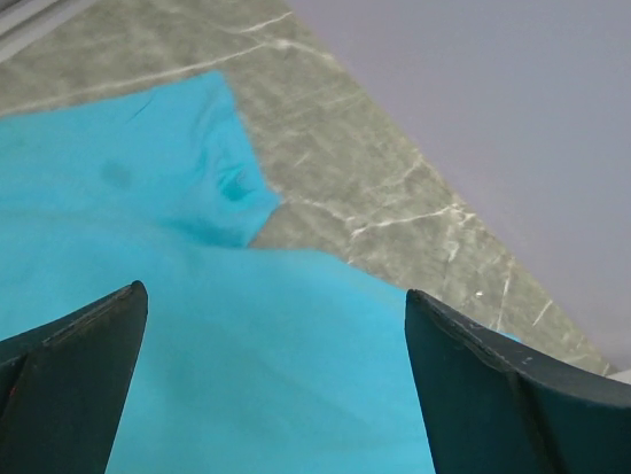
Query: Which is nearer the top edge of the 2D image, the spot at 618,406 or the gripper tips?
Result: the gripper tips
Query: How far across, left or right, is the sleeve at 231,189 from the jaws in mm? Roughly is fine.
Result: 52 mm to the left
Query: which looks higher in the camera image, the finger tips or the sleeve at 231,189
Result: the sleeve at 231,189
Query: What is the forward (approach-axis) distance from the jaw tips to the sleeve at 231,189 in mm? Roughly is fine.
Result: 216 mm
